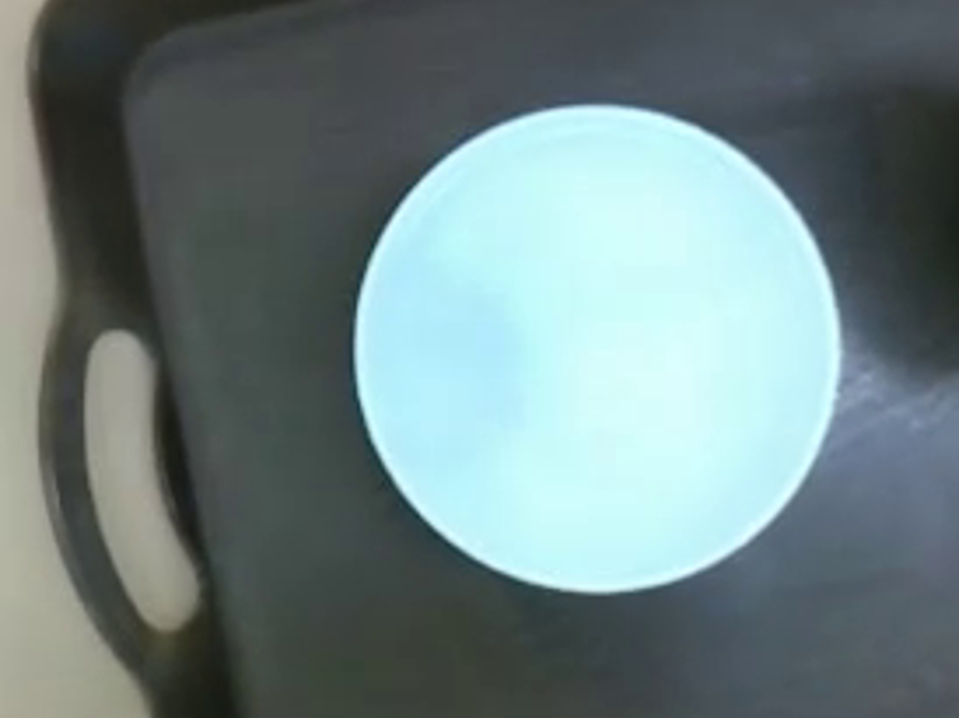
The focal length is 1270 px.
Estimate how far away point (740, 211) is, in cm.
32.5
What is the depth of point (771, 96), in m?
0.343
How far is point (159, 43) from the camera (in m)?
0.343
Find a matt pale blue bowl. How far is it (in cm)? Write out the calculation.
Position in the image: (593, 309)
Endpoints: (596, 106), (596, 590)
Size in pixels = 590 - 106 = 484 px
True size ~ 13.0 cm
Depth = focal length * true size / size in pixels = 1270 * 13.0 / 484 = 34.1 cm
